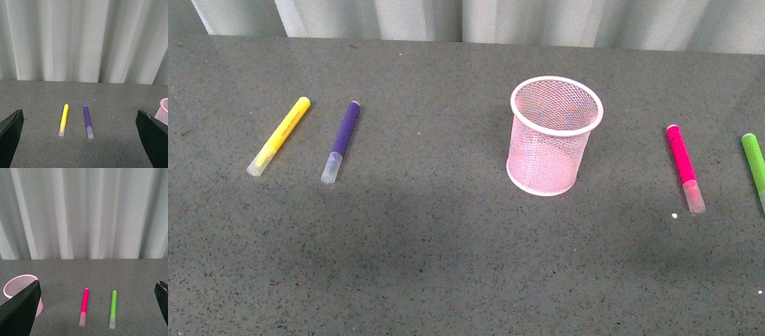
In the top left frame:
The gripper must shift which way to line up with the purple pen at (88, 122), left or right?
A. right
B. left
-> A
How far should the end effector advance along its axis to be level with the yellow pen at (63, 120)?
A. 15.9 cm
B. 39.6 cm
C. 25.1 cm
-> C
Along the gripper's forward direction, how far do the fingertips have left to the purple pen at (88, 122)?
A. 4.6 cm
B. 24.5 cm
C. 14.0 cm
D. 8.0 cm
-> B
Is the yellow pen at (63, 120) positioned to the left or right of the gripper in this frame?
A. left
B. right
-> A
